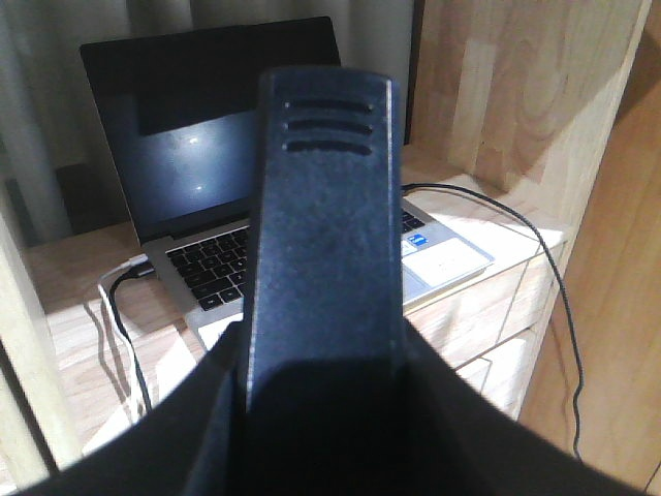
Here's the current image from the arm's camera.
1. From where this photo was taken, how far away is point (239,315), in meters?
0.478 m, roughly.
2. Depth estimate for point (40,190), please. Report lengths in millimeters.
The depth is 647 mm.
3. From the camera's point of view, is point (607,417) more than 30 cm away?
Yes
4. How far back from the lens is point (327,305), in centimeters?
I'd estimate 9.9 cm.
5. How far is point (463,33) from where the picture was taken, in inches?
Around 27.1 in.
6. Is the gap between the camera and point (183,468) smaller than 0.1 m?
Yes
